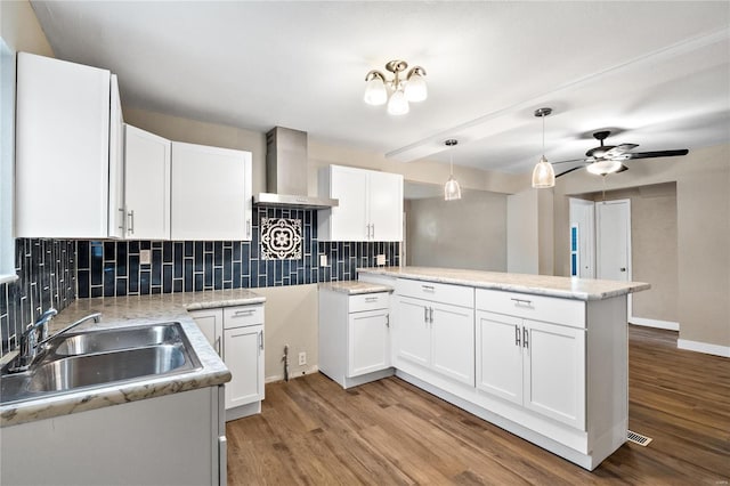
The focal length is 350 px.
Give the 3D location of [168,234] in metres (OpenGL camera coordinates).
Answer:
(-1.42, 0.06, -2.51)

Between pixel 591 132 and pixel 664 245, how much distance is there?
3.11m

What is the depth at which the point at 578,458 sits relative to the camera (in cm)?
203

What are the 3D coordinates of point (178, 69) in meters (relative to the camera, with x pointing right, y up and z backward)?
(-1.15, 1.07, -2.15)

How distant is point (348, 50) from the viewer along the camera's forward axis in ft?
6.42

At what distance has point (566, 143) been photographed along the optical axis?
383 centimetres

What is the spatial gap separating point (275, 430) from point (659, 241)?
19.8 ft

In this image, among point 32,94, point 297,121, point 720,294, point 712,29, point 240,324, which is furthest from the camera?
point 720,294

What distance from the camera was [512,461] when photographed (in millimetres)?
2078

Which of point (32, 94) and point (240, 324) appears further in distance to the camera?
point (240, 324)

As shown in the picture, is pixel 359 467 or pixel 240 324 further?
pixel 240 324

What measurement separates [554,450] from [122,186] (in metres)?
3.05

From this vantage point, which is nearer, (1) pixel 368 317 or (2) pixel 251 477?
(2) pixel 251 477

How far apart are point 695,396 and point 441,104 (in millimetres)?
3234

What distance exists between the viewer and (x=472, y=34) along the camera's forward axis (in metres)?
1.81

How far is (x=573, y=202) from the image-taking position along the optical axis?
6.02 metres

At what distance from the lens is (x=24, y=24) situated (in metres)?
1.49

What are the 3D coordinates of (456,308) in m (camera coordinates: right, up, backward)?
(0.72, -0.51, -2.73)

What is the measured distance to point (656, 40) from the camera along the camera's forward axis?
73.2 inches

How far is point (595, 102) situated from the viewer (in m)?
2.68

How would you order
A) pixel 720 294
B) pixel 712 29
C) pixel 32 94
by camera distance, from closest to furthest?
1. pixel 32 94
2. pixel 712 29
3. pixel 720 294

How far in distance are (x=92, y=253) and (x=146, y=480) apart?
6.91 ft

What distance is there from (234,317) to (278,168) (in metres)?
1.37
